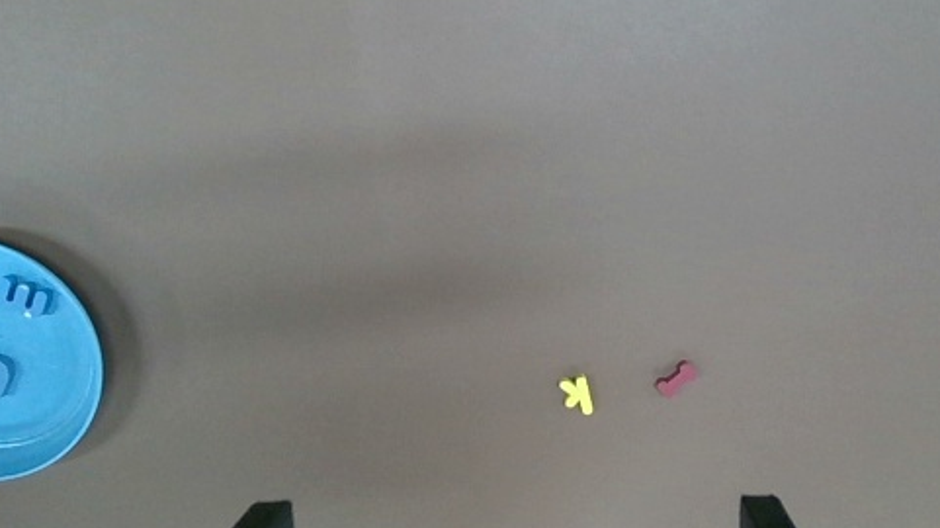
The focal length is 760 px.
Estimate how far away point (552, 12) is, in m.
0.548
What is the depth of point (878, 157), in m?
0.585
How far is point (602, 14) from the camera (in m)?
0.550
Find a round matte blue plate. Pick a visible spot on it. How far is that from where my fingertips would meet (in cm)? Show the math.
Where the fingertips would meet: pixel (517, 511), depth: about 16.4 cm
Round matte blue plate: pixel (18, 339), depth: about 57.9 cm
Forward = object depth - fingertip depth = 57.9 - 16.4 = 41.5 cm
Right of the fingertips: about -41.3 cm
Down from the fingertips: about 2.0 cm
Straight-line distance = sqrt(forward^2 + right^2 + down^2) = sqrt(41.5^2 + (-41.3)^2 + 2.0^2) = 58.6 cm
